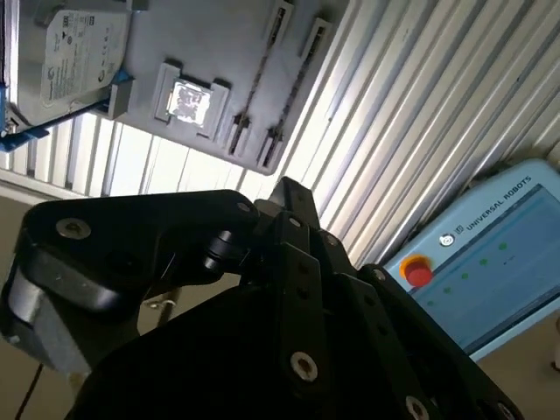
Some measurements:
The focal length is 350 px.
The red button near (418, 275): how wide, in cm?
Best guess: 2.7 cm.
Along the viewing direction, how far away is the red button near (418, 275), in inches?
Close to 15.4 in.
